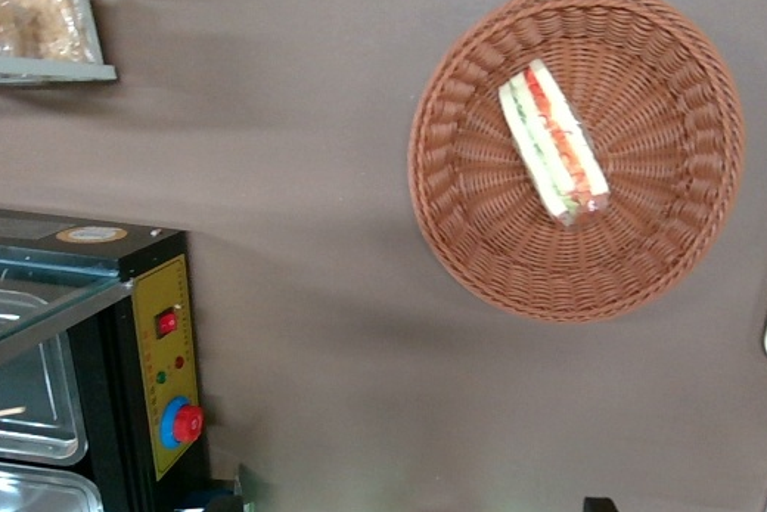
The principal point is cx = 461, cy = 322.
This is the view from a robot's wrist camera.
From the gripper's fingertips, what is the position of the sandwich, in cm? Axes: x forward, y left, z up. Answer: 29.6, -8.6, 19.4
